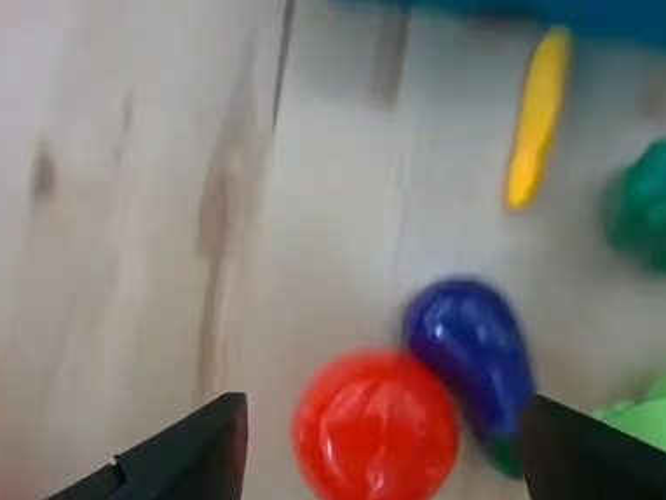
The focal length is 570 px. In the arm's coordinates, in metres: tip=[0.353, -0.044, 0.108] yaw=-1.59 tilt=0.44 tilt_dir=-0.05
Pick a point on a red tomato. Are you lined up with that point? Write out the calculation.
Red tomato: at (375, 432)
Where the gripper would land: (360, 399)
Gap right in the picture ~ 0.005 m
Gap up in the picture ~ -0.011 m
Picture right, in the arm's axes = (cos(yaw), sin(yaw)) = (cos(-1.59), sin(-1.59)) = (-0.019, -1.000)
Picture up, in the arm's axes = (-sin(yaw), cos(yaw)) = (1.000, -0.019)
Move = gap right * picture right + gap up * picture up = 0.005 * (-0.019, -1.000) + (-0.011) * (1.000, -0.019) = (-0.011, -0.005) m
New position = tip + move = (0.353, -0.044) + (-0.011, -0.005) = (0.342, -0.049) m
Length of the move = sqrt((-0.011)**2 + (-0.005)**2) = 0.012 m
Lined up (within 0.02 m)? 0.012 < 0.02, so yes
